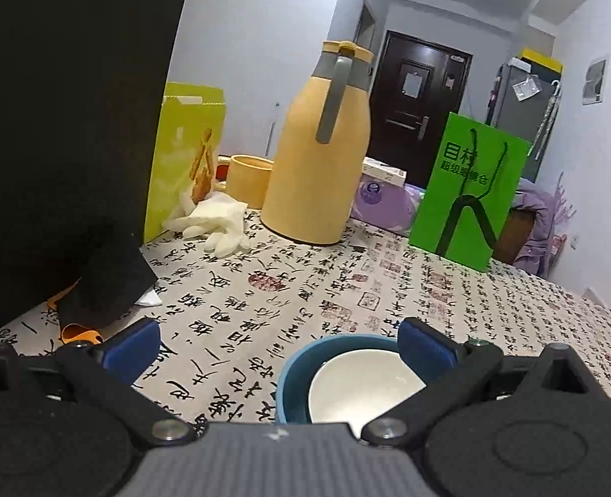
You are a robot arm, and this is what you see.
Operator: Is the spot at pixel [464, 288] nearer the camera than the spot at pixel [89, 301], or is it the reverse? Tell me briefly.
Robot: That's the spot at pixel [89, 301].
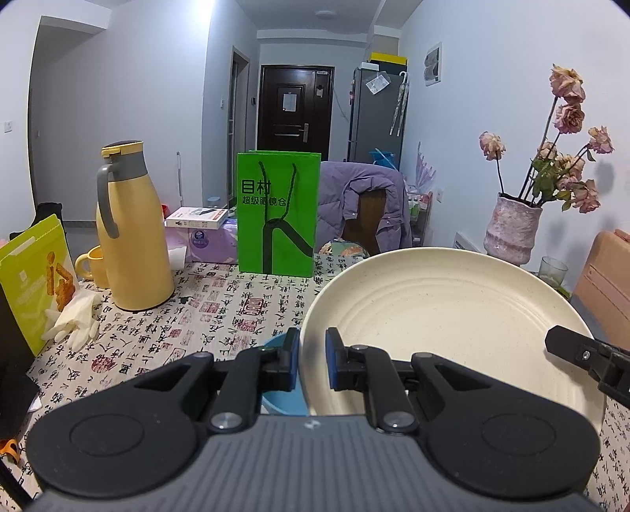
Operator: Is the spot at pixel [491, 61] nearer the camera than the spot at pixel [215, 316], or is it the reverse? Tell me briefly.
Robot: That's the spot at pixel [215, 316].
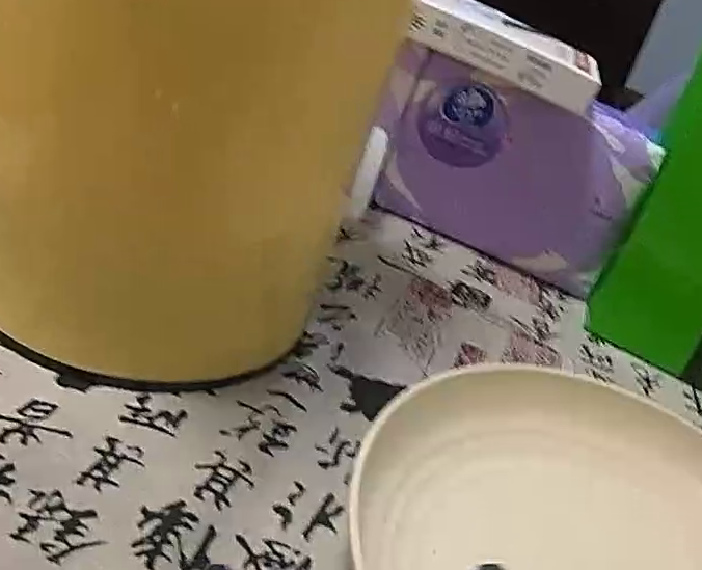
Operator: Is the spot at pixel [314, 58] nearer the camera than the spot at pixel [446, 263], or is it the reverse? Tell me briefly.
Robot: That's the spot at pixel [314, 58].
